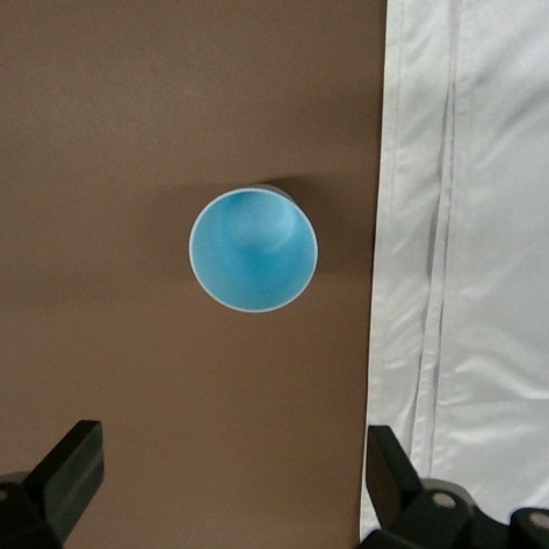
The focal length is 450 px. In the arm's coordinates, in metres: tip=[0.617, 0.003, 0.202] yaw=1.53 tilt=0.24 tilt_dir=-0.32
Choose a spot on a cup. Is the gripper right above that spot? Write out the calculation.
Cup: at (252, 248)
Where the gripper would land: (259, 313)
Error right in the image ≈ -0.011 m
Error up in the image ≈ 0.021 m
Image right, in the arm's axes = (cos(yaw), sin(yaw)) = (cos(1.53), sin(1.53)) = (0.041, 0.999)
Image up, in the arm's axes = (-sin(yaw), cos(yaw)) = (-0.999, 0.041)
Move = error right × image right + error up × image up = -0.011 × (0.041, 0.999) + 0.021 × (-0.999, 0.041) = (-0.021, -0.010) m
Target = tip + move = (0.617, 0.003) + (-0.021, -0.010) = (0.596, -0.007) m
Length of the move = √((-0.021)² + (-0.010)²) = 0.023 m
Lined up (within 0.02 m)? 0.023 ≥ 0.02, so no
